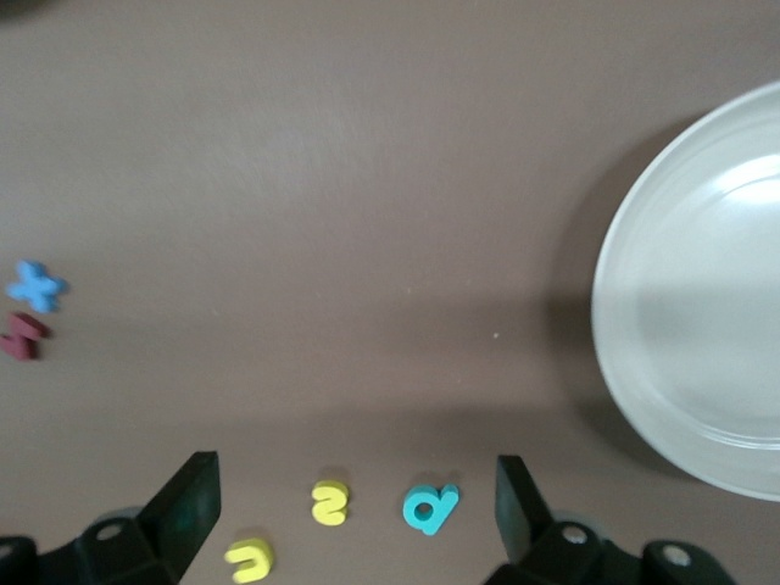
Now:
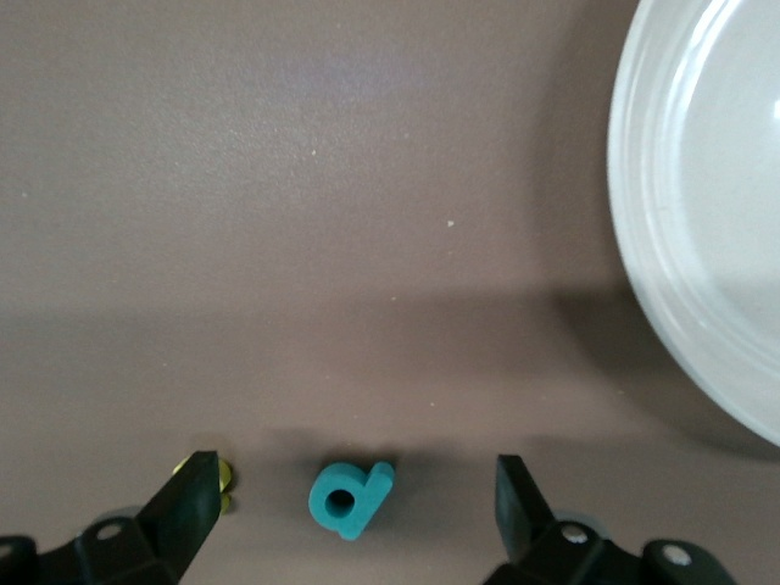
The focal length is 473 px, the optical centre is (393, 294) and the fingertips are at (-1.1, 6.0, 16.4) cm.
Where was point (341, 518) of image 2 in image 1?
[425, 521]
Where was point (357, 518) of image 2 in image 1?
[436, 521]
